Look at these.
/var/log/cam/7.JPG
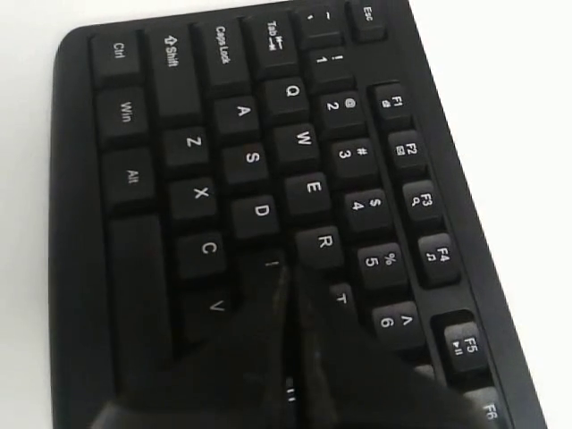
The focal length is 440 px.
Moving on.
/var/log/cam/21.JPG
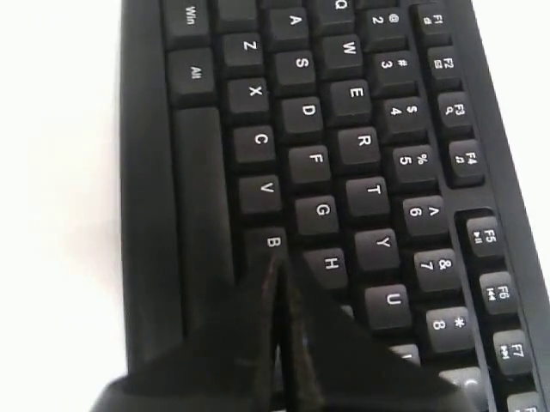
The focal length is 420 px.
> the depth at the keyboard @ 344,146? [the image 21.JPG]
Approximately 15.3 centimeters.
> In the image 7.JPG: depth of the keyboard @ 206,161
Looks like 14.9 centimeters.
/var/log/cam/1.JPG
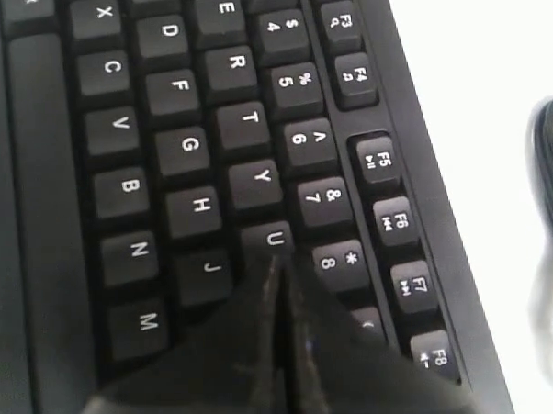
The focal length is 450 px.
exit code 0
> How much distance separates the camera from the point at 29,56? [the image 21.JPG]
That's 17.0 centimeters.
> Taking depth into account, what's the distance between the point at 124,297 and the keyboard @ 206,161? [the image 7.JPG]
roughly 5.0 centimeters
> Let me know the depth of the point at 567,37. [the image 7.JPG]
It's about 19.5 centimeters away.
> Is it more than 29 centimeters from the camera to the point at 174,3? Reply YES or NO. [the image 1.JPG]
NO.
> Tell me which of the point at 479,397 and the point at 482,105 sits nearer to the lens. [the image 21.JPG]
The point at 479,397 is closest.
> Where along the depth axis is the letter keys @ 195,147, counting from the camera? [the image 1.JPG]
The depth is 13.3 centimeters.
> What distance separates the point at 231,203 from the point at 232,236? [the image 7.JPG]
That's roughly 1.1 centimeters.
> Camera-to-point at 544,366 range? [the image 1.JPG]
About 15.1 centimeters from the camera.
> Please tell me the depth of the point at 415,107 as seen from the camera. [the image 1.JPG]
The point at 415,107 sits about 14.2 centimeters away.
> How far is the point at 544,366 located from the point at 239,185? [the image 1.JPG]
11.6 centimeters
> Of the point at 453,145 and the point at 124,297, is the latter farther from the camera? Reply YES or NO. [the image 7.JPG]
NO.
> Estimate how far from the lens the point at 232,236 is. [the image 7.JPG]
About 14.3 centimeters from the camera.
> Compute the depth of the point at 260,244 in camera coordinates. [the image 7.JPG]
The camera is 14.2 centimeters from the point at 260,244.
